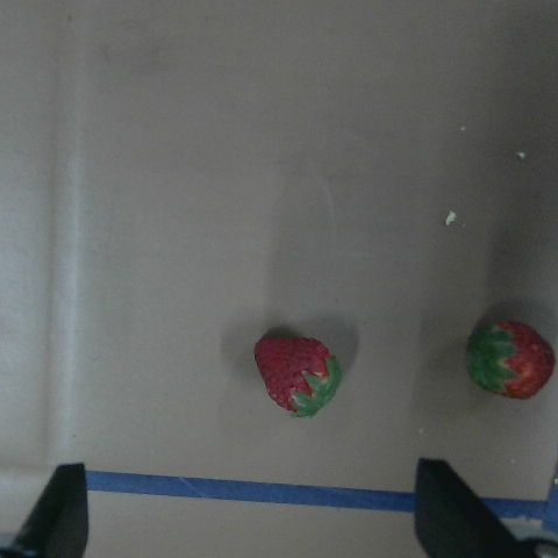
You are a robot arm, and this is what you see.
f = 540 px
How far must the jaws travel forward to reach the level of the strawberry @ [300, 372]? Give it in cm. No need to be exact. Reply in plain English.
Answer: For the fingertips to be even with the strawberry @ [300, 372], the arm must advance 6 cm.
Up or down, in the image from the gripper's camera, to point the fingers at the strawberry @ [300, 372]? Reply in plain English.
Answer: Aiming the end effector at the strawberry @ [300, 372] requires, in the camera image, a move up.
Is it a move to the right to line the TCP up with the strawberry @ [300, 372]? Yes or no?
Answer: yes
